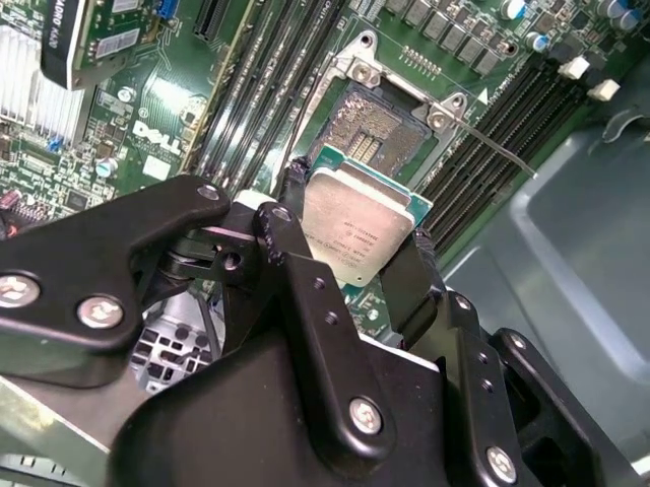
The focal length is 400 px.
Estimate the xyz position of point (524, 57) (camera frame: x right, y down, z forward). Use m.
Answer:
(0.097, -0.089, 0.192)

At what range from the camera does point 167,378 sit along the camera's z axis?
29.1cm

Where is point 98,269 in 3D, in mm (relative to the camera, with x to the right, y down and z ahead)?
(-38, 5, 67)

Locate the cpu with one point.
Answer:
(358,228)

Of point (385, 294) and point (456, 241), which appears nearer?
point (385, 294)

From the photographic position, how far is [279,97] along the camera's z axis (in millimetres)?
203

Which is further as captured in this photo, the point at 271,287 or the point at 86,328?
the point at 271,287

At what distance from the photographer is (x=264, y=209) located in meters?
0.111

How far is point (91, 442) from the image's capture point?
0.055m

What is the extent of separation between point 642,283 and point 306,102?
16.6cm

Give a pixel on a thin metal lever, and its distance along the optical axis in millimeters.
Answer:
(511,156), 216 millimeters

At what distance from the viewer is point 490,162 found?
22.1cm

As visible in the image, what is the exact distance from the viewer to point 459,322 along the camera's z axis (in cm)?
11.1

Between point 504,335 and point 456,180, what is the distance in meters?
0.128

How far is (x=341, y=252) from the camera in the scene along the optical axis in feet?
0.514

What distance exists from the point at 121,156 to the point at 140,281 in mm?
164

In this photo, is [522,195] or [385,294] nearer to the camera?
[385,294]

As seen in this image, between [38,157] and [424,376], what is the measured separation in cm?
24.1

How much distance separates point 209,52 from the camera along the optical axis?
193 mm
